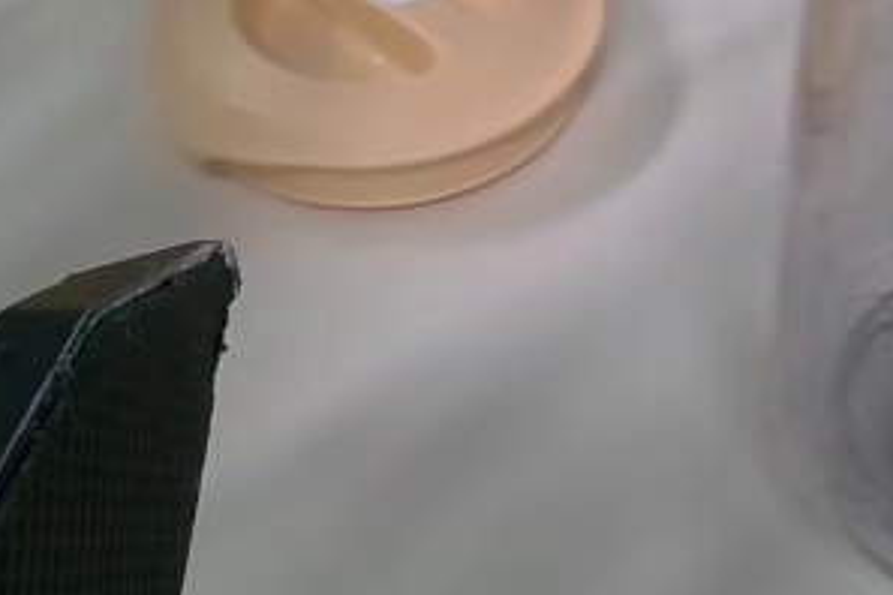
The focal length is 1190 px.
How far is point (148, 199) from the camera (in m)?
0.312
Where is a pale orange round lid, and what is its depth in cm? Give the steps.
Position in the image: (389, 40)
Edges: (154, 43), (599, 43)
Span in pixels = 599 - 154 = 445 px
True span ≈ 12.2 cm
Depth = focal length · true span / span in pixels = 1190 · 12.2 / 445 = 32.6 cm
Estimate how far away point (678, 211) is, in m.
0.308
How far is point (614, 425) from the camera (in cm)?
26.4
